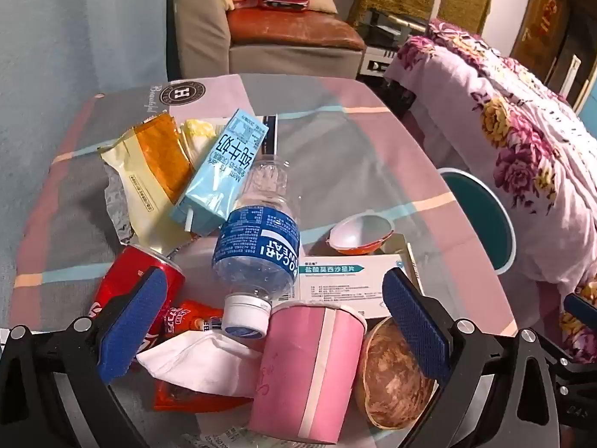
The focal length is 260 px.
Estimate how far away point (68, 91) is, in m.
0.370
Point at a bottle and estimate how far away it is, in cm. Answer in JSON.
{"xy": [257, 246], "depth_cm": 17.2}
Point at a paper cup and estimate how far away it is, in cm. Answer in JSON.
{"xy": [310, 359], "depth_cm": 12.7}
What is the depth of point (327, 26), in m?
1.068
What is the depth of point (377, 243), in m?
0.228
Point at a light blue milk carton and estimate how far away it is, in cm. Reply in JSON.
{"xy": [205, 205], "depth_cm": 19.2}
